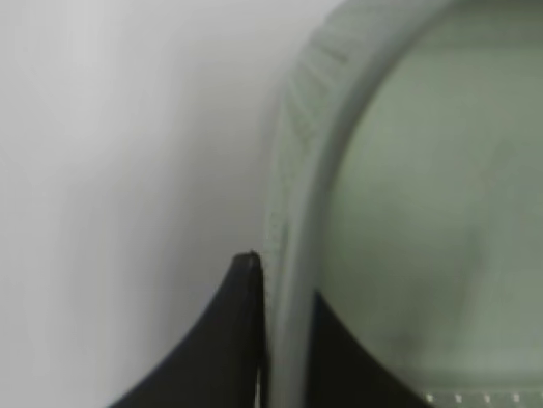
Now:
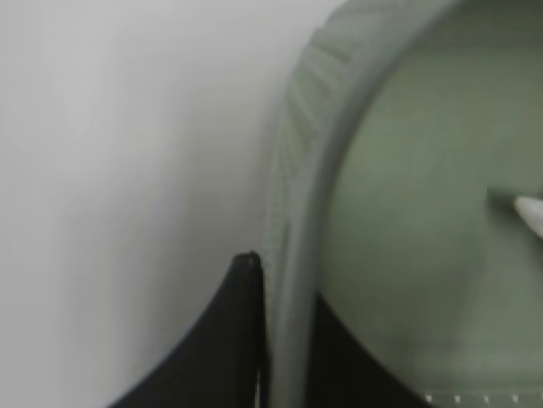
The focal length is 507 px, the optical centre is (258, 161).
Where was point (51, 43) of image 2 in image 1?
[32, 73]
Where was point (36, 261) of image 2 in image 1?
[21, 291]
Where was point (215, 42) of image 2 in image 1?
[200, 71]
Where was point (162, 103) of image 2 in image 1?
[147, 133]
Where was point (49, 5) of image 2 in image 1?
[30, 35]
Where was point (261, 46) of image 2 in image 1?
[248, 75]
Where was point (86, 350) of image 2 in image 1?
[72, 377]
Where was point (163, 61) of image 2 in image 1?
[147, 91]
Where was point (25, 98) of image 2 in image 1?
[7, 129]
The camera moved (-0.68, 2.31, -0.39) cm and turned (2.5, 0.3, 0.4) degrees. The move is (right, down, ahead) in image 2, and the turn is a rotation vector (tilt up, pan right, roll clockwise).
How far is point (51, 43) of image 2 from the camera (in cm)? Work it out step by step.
Match in image 1: (32, 73)
Lens distortion: small
Without the rotation = (32, 73) rotated by (-2.5, -0.3, -0.4) degrees = (30, 97)
Parallax in y = 97 − 43 = 54 px
Pixels from centre = 97 − 161 = -64 px
Depth = (focal length × move down − pixels from centre × move ahead) ÷ parallax = (507 × 2.31 − (-64) × (-0.39)) ÷ 54 = (1171.17 − 24.96) ÷ 54 = 1146.21 ÷ 54 = 21.2 cm
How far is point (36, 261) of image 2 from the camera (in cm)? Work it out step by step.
Match in image 1: (21, 291)
Lens distortion: small
Without the rotation = (21, 291) rotated by (-2.5, -0.3, -0.4) degrees = (16, 317)
Parallax in y = 317 − 261 = 56 px
Pixels from centre = 317 − 161 = 156 px
Depth = (focal length × move down − pixels from centre × move ahead) ÷ parallax = (507 × 2.31 − 156 × (-0.39)) ÷ 56 = (1171.17 − (-60.84)) ÷ 56 = 1232.01 ÷ 56 = 22.0 cm
